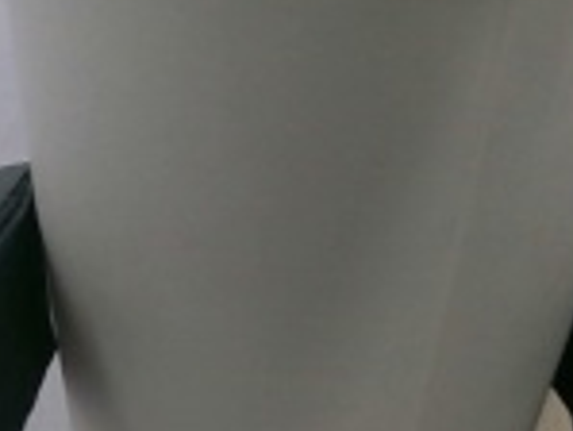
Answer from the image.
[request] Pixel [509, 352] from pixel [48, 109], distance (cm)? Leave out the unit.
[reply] 4.6
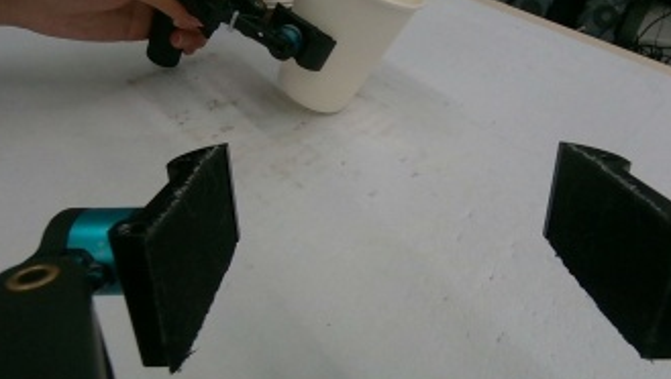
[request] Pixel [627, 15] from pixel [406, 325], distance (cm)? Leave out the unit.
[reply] 174.0
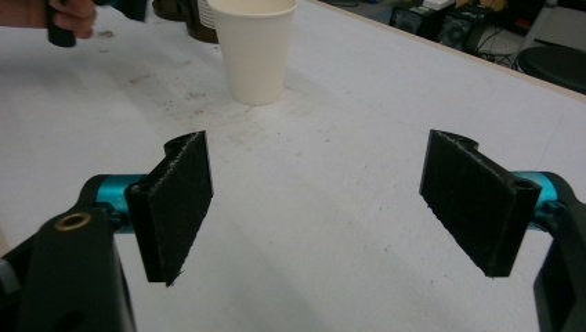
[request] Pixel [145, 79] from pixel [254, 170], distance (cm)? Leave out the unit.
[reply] 18.6
